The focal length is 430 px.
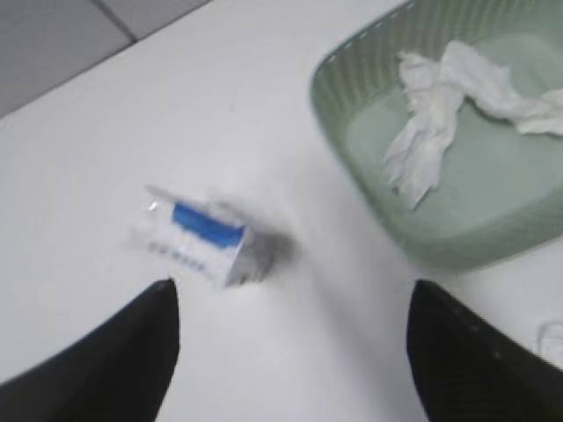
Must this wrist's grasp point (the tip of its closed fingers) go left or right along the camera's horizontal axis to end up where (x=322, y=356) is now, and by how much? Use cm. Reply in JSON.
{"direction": "right", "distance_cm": 2.7}

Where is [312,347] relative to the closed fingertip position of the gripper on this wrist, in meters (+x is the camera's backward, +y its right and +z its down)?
(-0.195, 0.020, 0.074)

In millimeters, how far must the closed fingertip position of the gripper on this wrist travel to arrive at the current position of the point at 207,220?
116

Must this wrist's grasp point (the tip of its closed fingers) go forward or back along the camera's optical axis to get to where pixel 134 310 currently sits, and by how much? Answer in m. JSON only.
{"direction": "back", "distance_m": 0.022}

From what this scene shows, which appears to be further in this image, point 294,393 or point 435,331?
point 294,393

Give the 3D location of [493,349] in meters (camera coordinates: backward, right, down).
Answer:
(-0.082, 0.040, 0.029)

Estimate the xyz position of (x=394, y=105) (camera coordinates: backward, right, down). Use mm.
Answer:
(-345, 90, -72)

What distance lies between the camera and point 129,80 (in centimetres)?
36.3

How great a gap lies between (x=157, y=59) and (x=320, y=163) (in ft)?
0.541

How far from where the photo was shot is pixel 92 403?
0.238 feet

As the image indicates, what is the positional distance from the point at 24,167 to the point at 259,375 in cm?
25.1

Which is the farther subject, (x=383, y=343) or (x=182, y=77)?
(x=182, y=77)

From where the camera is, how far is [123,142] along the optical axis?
1.161 ft

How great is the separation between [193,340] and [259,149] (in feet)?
0.505

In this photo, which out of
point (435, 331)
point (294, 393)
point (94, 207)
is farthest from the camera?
point (94, 207)

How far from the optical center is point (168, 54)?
36.7cm

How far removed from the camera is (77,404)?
68 millimetres

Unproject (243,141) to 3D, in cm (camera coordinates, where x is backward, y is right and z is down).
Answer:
(-34.7, -3.1, -4.5)

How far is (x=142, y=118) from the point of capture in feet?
1.169

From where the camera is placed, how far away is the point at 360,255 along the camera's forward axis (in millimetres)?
323

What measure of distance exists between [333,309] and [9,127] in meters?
0.304

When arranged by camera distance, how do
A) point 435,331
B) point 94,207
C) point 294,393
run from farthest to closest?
1. point 94,207
2. point 294,393
3. point 435,331

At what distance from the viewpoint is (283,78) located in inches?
13.92

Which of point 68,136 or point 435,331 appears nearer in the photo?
point 435,331

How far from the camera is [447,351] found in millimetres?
93

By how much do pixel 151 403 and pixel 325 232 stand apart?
23.6 centimetres

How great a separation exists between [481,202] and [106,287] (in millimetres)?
290
